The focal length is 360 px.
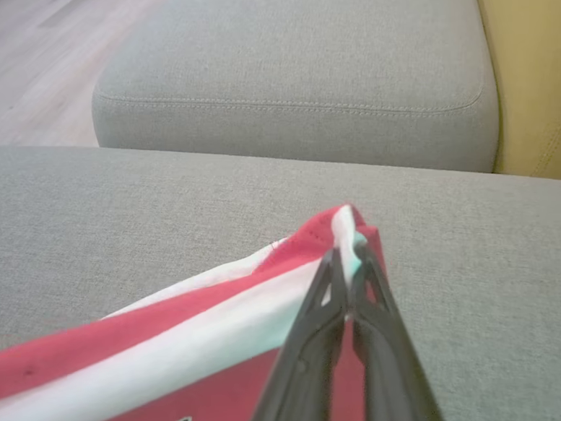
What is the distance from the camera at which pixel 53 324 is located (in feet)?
0.809

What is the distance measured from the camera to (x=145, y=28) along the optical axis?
1.870 feet

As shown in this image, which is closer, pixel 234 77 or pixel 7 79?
pixel 234 77

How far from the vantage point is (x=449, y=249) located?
0.230 metres

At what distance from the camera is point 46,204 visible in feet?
1.086

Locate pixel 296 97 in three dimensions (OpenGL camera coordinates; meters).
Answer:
(0.020, 0.136, -0.439)

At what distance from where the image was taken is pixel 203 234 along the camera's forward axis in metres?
0.276

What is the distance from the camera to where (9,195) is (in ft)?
1.145

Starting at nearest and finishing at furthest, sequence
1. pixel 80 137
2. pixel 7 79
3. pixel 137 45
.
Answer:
1. pixel 137 45
2. pixel 80 137
3. pixel 7 79

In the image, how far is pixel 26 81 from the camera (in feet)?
4.306

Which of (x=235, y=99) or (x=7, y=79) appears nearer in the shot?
(x=235, y=99)

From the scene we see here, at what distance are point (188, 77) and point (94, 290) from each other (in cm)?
31.7

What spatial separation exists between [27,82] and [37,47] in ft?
0.864

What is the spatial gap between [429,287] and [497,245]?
6.3 cm

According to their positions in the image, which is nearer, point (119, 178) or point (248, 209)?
point (248, 209)

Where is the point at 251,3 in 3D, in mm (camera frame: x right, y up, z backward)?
(-40, 302, -546)

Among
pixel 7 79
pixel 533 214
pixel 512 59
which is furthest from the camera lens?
pixel 7 79

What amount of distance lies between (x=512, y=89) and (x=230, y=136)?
357mm

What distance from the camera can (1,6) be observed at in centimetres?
184.0

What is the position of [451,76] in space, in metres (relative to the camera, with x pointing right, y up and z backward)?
(0.209, 0.167, -0.417)

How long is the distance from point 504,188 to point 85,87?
1.280m

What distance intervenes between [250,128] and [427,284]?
1.048 ft

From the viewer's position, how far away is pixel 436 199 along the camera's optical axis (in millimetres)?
267
